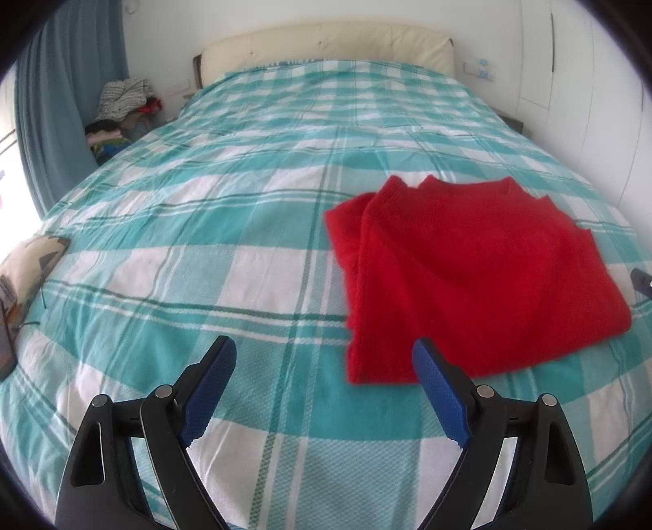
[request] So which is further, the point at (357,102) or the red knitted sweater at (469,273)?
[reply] point at (357,102)
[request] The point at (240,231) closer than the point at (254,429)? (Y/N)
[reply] N
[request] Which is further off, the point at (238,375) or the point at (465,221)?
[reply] point at (465,221)
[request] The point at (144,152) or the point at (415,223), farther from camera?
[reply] point at (144,152)
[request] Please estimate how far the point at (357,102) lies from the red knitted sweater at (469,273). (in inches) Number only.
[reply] 36
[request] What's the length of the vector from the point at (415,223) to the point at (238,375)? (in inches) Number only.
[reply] 9
